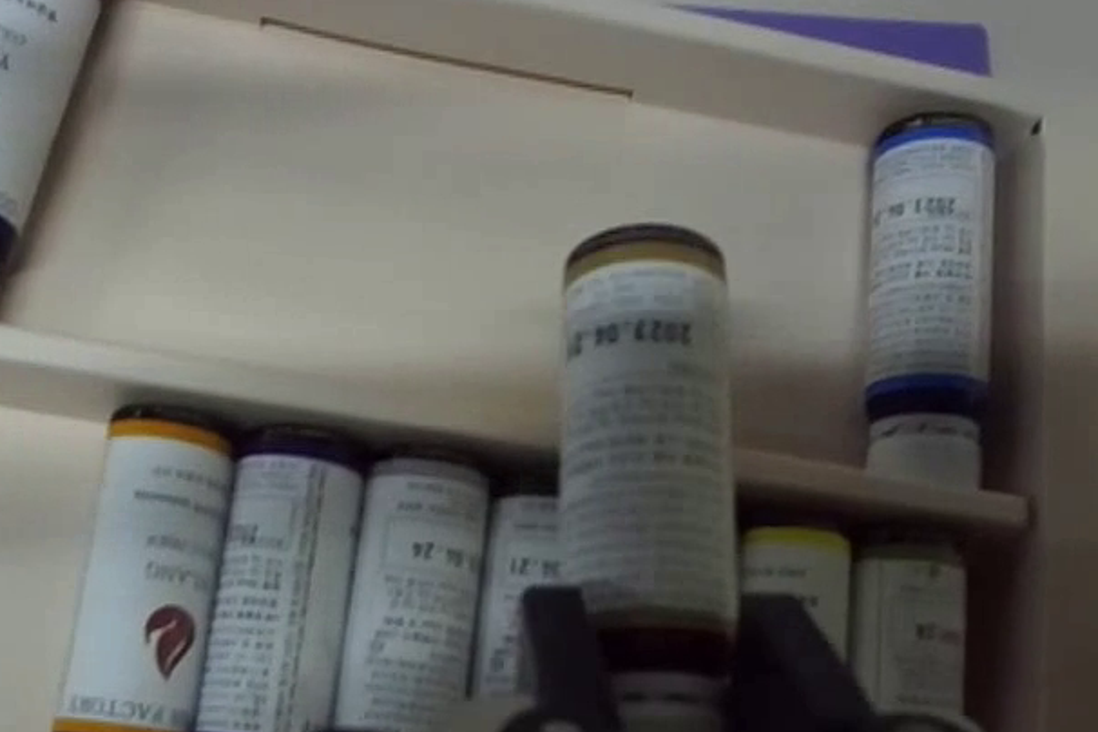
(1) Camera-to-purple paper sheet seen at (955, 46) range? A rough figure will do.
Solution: 309 mm
